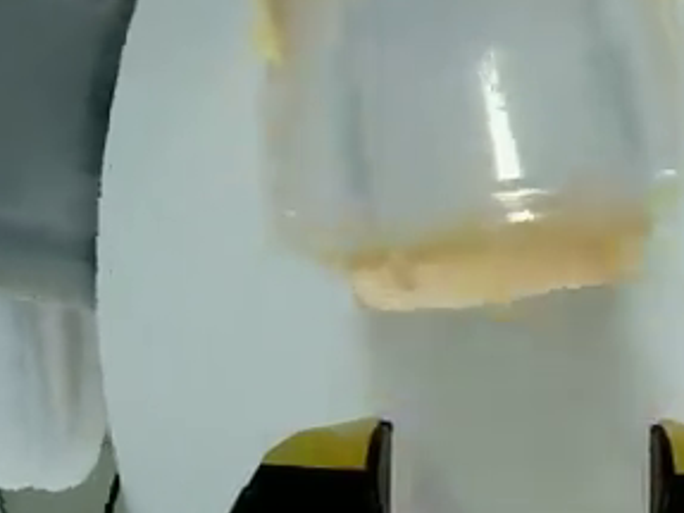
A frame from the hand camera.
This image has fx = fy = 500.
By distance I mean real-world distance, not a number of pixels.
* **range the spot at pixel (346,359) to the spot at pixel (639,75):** 154 mm
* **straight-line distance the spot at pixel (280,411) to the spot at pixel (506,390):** 84 mm
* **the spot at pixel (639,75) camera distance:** 158 mm
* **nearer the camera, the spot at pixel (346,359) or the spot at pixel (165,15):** The spot at pixel (346,359)
